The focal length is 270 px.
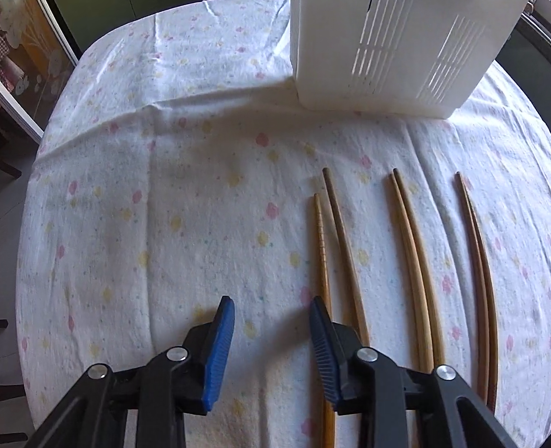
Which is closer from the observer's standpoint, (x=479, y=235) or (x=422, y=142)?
(x=479, y=235)

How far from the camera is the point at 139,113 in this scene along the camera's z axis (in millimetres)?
175

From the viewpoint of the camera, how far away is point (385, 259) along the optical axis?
136 mm

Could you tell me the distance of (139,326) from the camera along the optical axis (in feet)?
0.40

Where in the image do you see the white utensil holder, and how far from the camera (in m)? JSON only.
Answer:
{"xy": [394, 33], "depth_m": 0.108}

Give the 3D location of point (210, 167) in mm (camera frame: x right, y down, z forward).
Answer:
(-39, -34, 156)

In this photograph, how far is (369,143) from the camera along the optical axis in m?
0.16

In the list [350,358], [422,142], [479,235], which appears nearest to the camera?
[350,358]

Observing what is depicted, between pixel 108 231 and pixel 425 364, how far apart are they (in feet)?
0.66

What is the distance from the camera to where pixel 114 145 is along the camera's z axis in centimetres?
16.6

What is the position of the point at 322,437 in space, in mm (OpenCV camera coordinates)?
(24, 107, 101)

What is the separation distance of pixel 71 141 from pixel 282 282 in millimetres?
208

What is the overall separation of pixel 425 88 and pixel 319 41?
8.3 cm

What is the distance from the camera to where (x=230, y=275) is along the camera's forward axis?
0.437 feet

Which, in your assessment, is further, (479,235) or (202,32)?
(202,32)

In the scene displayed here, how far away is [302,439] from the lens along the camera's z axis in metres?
0.10

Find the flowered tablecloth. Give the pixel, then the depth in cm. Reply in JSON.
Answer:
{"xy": [169, 198], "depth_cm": 14.9}

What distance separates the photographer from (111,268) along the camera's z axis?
0.436ft

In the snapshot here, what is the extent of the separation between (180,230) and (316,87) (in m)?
0.12
